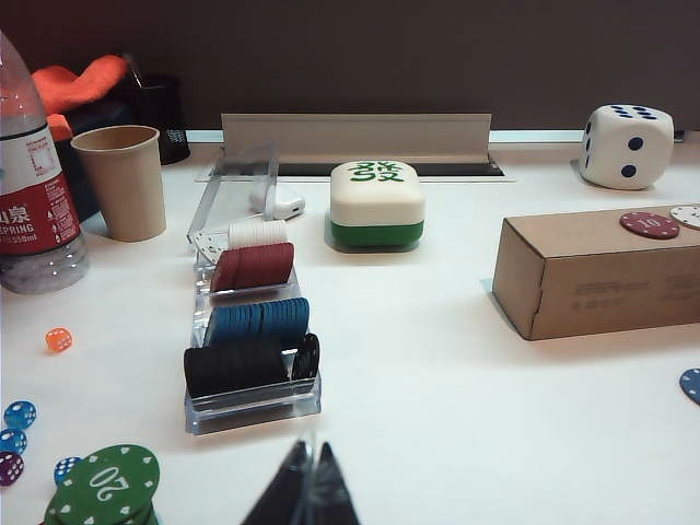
The bottle located at (x=42, y=245): nearer than 0.2 m to the end effector's fingertips? True or false?
false
Is the red chip located at (x=648, y=224) on the gripper's right or left side?
Hmm, right.
The gripper needs to line up with the paper cup located at (x=120, y=159); what side-to-side move does that take? (in metres)
Best guess: 0.200 m to the left.
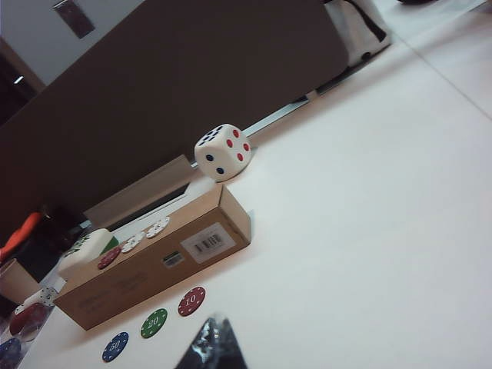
The red chip located at (x=190, y=303): nearer than 0.5 m to the end effector's fingertips? True or false?
true
Is the green chip located at (x=156, y=319) on the gripper's right or left side?
Hmm, left.
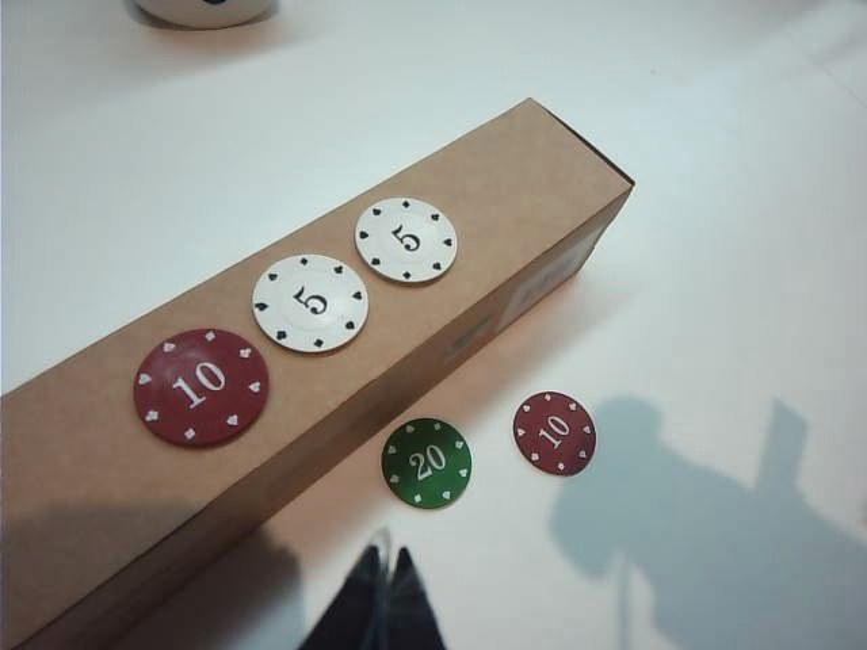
The green chip located at (x=426, y=454): nearer than 0.2 m to the end effector's fingertips? True or false?
true
Is the box located at (x=115, y=513) on the gripper's right or left side?
Hmm, left.
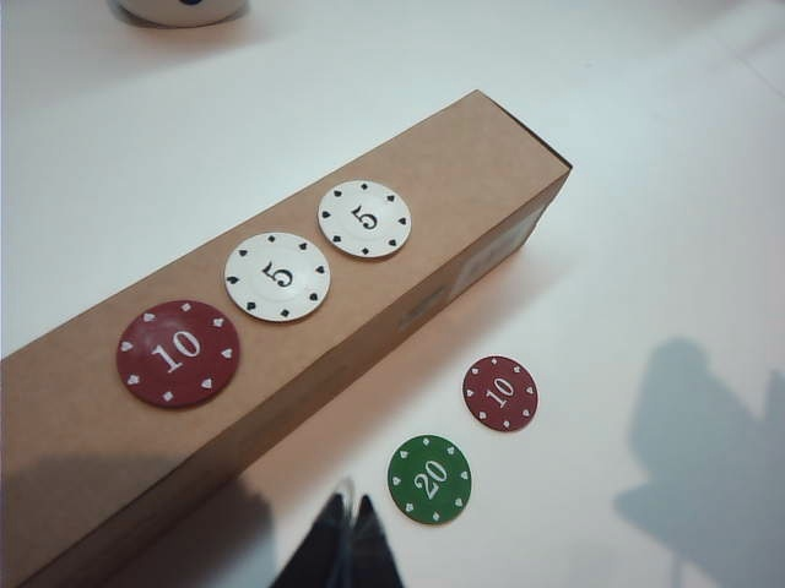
The green chip located at (x=429, y=474): nearer than 0.1 m to the end effector's fingertips? True or false?
false
Is the dark red chip located at (x=178, y=354) on the gripper's right or left side?
Hmm, left.
